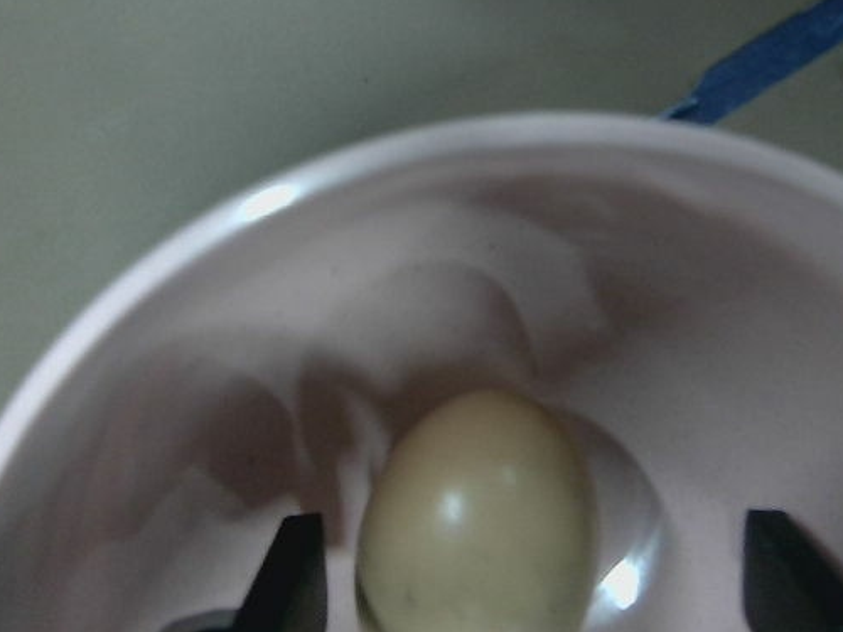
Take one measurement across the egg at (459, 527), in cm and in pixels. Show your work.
Actual span ≈ 4.1 cm
Edge pixels: (361, 527), (594, 527)
Span in pixels = 594 − 361 = 233 px
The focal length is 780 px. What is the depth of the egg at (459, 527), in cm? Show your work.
Distance from the camera = focal length × actual span ÷ span in pixels = 780 × 4.1 ÷ 233 = 13.7 cm
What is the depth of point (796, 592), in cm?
12.3
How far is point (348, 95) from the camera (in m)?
0.16
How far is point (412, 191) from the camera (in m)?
0.14
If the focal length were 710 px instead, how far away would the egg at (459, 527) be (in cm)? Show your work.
Distance from the camera = focal length × actual span ÷ span in pixels = 710 × 4.1 ÷ 233 = 12.5 cm
